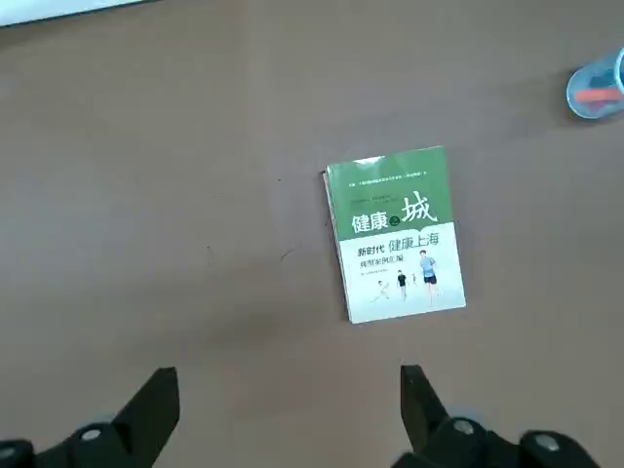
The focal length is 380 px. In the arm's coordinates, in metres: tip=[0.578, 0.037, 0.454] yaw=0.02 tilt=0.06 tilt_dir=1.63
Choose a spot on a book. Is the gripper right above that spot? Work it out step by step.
Book: pixel (391, 210)
Going straight down, the gripper lands at: (309, 254)
Error right in the picture ≈ 0.121 m
Error up in the picture ≈ 0.069 m
Picture right, in the arm's axes = (cos(yaw), sin(yaw)) = (cos(0.02), sin(0.02)) = (1.000, 0.020)
Picture up, in the arm's axes = (-sin(yaw), cos(yaw)) = (-0.020, 1.000)
Move = error right × picture right + error up × picture up = 0.121 × (1.000, 0.020) + 0.069 × (-0.020, 1.000) = (0.120, 0.071) m
New position = tip + move = (0.578, 0.037) + (0.120, 0.071) = (0.698, 0.108) m
Length of the move = √(0.120² + 0.071²) = 0.139 m
Lined up (within 0.02 m)? 0.139 ≥ 0.02, so no
